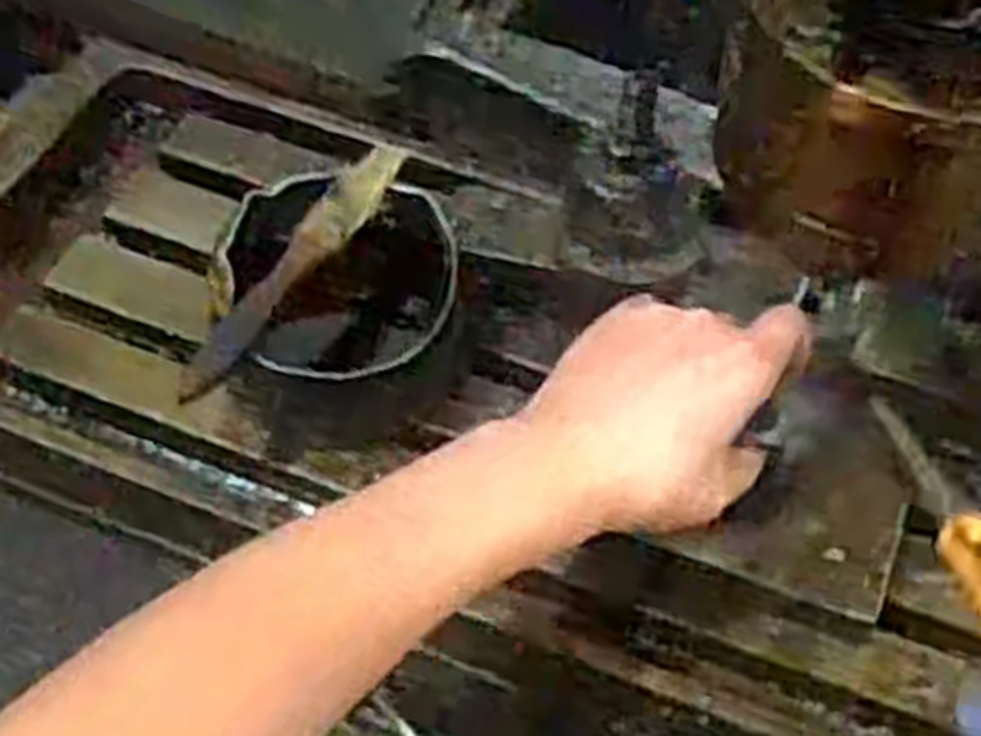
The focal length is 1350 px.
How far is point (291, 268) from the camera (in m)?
0.547
